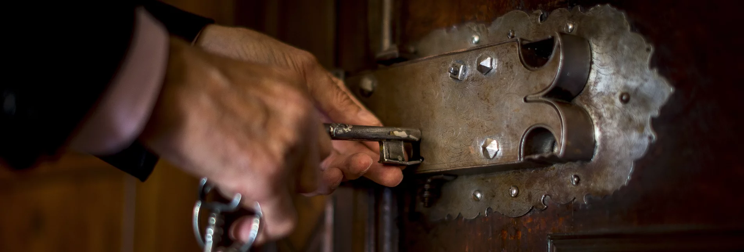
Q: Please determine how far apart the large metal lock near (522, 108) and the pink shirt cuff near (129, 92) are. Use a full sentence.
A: The distance from the large metal lock near (522, 108) to the pink shirt cuff near (129, 92) is 28.0cm.
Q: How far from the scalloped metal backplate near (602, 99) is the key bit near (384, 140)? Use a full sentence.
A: The vector from the key bit near (384, 140) to the scalloped metal backplate near (602, 99) has a length of 16.8cm.
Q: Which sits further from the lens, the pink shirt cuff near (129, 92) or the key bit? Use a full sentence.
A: Of the key bit and the pink shirt cuff near (129, 92), the one farther from the camera is the key bit.
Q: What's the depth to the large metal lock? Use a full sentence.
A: The large metal lock sits 65.8cm from the camera.
